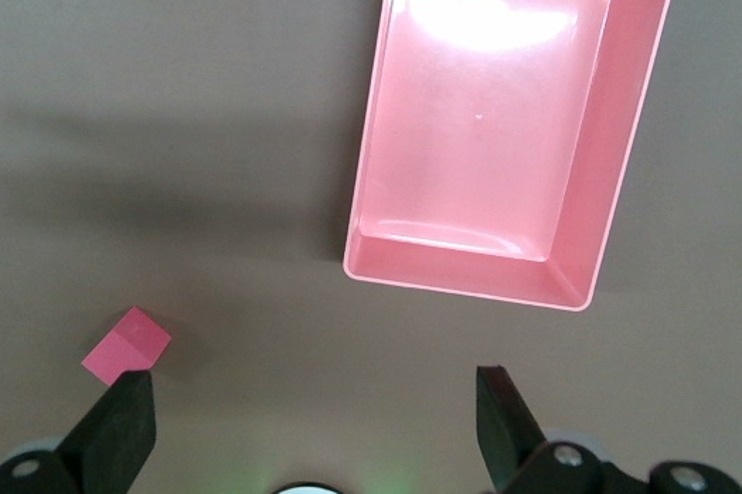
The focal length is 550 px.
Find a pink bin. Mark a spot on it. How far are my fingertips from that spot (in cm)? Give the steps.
Where the fingertips would meet: at (315, 375), depth ≈ 16.4 cm
Pink bin: at (516, 47), depth ≈ 57.1 cm
Ahead = object depth − fingertip depth = 57.1 − 16.4 = 40.7 cm
Right of the fingertips ≈ 18.2 cm
Down from the fingertips ≈ -19.4 cm
Distance = √(ahead² + right² + down²) = √(40.7² + 18.2² + (-19.4)²) = 48.6 cm
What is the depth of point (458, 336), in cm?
65.0
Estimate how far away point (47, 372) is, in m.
0.687
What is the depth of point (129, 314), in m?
0.647
